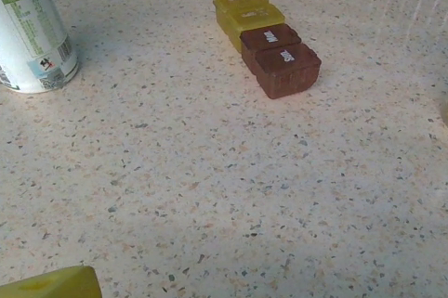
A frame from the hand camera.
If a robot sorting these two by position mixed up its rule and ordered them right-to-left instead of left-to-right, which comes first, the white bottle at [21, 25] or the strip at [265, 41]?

the strip

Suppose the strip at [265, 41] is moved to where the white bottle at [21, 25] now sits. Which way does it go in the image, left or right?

left

